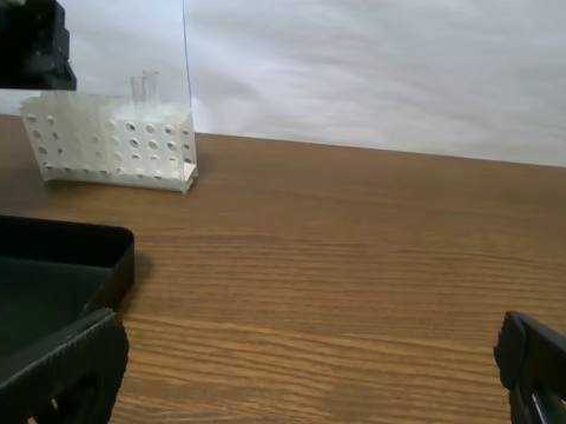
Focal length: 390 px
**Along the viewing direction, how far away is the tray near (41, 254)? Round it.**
Estimated at 36 cm.

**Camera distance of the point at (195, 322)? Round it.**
Roughly 31 cm from the viewpoint.

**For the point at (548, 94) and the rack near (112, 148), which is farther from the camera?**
My answer is the point at (548, 94).

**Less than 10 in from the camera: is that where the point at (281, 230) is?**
Nope.

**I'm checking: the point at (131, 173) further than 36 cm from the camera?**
Yep.

